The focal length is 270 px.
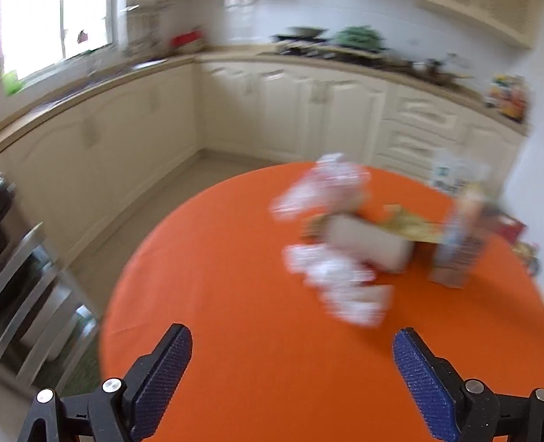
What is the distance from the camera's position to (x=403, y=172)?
166.7cm

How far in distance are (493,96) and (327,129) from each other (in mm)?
1130

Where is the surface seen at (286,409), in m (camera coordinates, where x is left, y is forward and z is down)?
(-0.011, 0.224, 0.175)

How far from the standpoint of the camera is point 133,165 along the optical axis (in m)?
1.617

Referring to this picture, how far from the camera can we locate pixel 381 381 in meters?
0.238

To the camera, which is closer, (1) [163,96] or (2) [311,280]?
(2) [311,280]

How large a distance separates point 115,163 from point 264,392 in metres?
1.620

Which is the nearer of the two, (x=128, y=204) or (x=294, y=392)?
(x=294, y=392)

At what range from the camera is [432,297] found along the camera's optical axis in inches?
12.55

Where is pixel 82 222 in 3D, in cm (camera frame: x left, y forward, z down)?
(106.7, 134.4, -2.7)

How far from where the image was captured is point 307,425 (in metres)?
0.211

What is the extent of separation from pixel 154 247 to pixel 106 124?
52.71 inches

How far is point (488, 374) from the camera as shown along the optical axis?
0.226 m

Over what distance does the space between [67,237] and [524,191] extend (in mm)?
2515

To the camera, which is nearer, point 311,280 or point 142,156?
point 311,280

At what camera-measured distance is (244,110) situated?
1.911 metres

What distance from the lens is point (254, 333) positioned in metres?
0.288

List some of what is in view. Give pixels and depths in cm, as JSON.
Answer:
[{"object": "pale paper roll", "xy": [367, 243], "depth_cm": 34.6}, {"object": "round orange table", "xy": [246, 386], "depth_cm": 24.2}, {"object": "crumpled white plastic wrappers", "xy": [336, 285], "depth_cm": 31.7}, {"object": "printed upright carton", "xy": [459, 241], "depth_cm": 28.2}]
